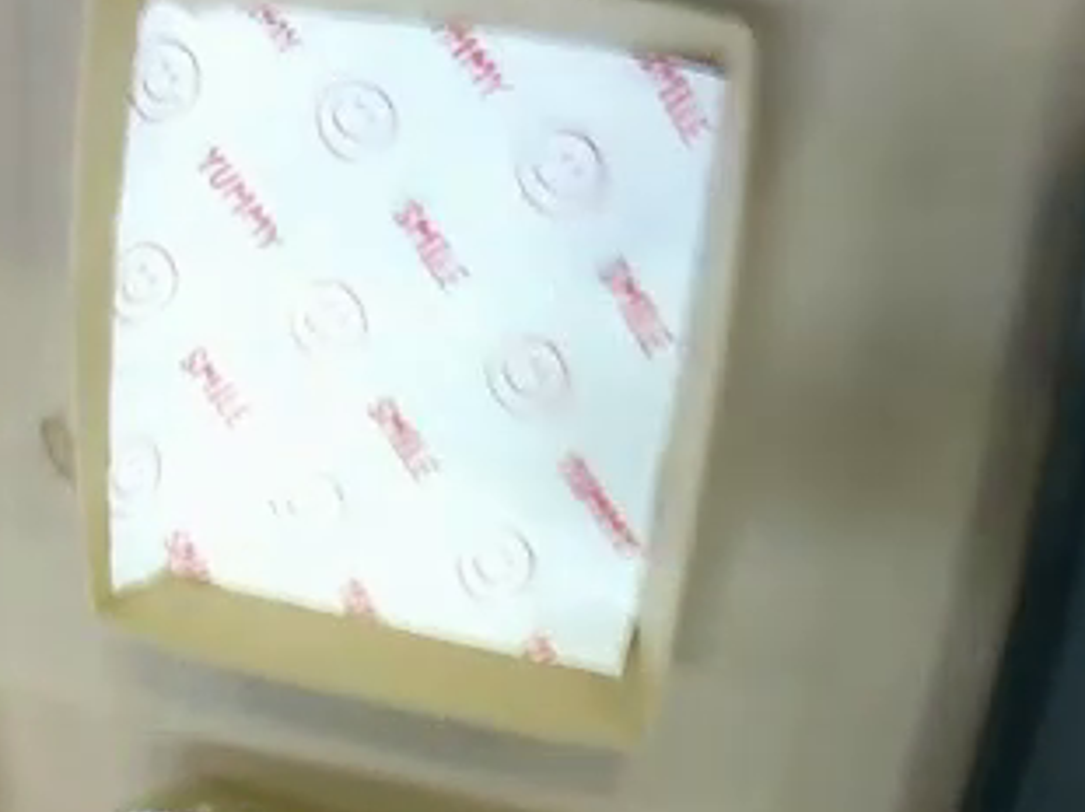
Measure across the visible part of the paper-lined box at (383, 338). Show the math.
Actual span ≈ 13.8 cm
Opposite edges: (82, 299), (720, 383)
Span in pixels = √((720 − 82)² + (383 − 299)²) = 644 px
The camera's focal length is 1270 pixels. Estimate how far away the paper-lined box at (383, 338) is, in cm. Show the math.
Depth = focal length × actual span / span in pixels = 1270 × 13.8 / 644 = 27.2 cm
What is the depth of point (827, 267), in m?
0.247
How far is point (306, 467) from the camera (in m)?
0.287
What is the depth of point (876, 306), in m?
0.248
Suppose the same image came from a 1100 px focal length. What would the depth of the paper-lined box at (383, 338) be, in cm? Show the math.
Depth = focal length × actual span / span in pixels = 1100 × 13.8 / 644 = 23.6 cm
